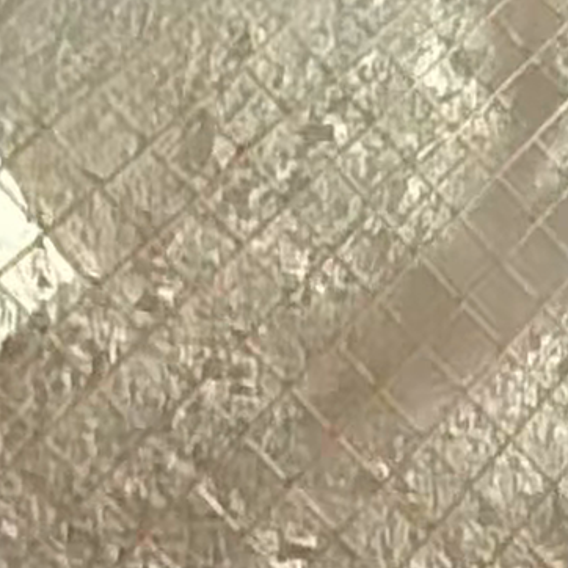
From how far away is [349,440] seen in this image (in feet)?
4.215

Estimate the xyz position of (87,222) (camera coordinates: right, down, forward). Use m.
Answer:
(-0.217, -0.068, 1.426)

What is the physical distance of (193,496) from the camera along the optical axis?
128.1 cm

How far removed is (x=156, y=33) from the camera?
155.3cm

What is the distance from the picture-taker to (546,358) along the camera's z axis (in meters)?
1.288

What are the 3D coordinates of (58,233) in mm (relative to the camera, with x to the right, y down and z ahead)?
(-246, -55, 1418)

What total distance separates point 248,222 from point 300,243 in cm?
6.7

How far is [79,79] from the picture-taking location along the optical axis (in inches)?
60.12

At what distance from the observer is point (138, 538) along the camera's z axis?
1.271 meters

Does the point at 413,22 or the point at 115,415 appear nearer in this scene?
the point at 115,415

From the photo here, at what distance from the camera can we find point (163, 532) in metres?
1.269

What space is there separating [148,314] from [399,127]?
360 millimetres

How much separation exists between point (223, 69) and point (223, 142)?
0.102m

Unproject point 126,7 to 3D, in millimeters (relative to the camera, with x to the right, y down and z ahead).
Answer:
(-191, -338, 1574)

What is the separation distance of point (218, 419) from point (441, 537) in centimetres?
26.5

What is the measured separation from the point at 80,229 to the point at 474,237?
491 mm

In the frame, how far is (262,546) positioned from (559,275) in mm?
403

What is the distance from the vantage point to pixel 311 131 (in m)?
1.471

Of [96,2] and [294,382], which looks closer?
[294,382]

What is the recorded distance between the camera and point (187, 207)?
1.437m

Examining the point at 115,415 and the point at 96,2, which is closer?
the point at 115,415
